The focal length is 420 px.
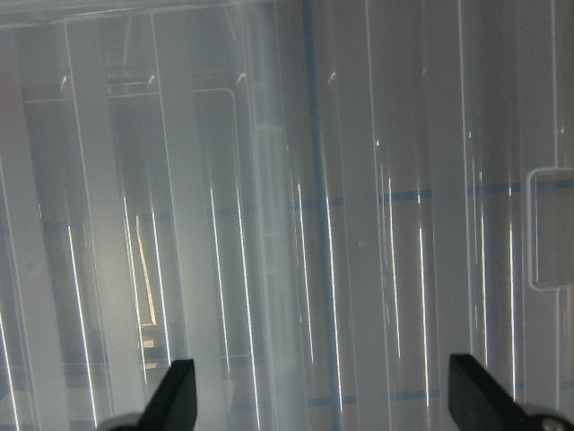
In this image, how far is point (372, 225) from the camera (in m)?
0.474

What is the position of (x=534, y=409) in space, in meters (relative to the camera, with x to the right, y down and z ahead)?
(0.295, 0.233, 0.497)

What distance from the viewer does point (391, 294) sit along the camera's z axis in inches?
19.01

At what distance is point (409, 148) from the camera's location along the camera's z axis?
0.465 m

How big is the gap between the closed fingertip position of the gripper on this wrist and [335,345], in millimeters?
345

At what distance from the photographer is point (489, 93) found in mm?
458

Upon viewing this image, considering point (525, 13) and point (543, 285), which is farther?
point (543, 285)

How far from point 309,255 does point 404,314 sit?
0.130 m

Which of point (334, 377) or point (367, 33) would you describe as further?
point (334, 377)

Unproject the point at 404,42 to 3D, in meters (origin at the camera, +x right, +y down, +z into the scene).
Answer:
(0.125, -0.188, 0.453)

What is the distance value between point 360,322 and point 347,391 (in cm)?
8.5

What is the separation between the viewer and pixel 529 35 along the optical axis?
0.451 meters

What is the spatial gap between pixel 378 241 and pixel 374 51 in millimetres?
210

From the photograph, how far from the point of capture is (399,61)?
0.455 metres

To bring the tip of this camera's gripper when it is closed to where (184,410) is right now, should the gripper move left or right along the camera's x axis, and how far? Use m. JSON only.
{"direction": "left", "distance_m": 0.044}

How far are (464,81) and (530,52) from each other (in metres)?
0.078

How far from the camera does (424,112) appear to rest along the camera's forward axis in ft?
1.512

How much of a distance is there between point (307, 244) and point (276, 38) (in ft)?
0.752

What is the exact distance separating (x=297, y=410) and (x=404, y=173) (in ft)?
1.002

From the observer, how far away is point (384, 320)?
0.486 m

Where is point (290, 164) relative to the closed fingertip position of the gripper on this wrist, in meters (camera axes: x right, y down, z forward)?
(-0.010, -0.115, 0.307)

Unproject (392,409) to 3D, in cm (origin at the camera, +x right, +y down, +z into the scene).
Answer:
(12.4, 23.1, 49.8)

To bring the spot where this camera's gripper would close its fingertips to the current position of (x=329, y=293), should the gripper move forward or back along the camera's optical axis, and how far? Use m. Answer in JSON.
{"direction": "forward", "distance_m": 0.323}

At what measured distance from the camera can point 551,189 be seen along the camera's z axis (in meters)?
0.469
